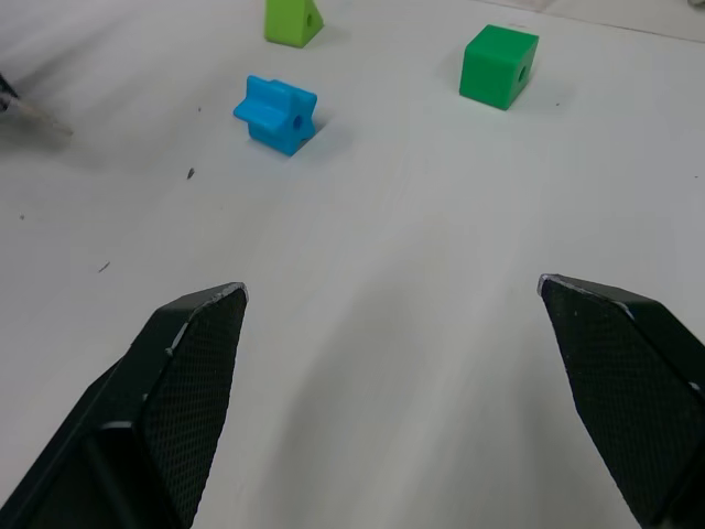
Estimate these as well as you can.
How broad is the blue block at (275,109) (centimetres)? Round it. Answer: Roughly 4 centimeters
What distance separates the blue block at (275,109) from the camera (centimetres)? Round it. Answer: Roughly 20 centimeters
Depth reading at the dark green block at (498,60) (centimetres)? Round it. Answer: Roughly 21 centimeters
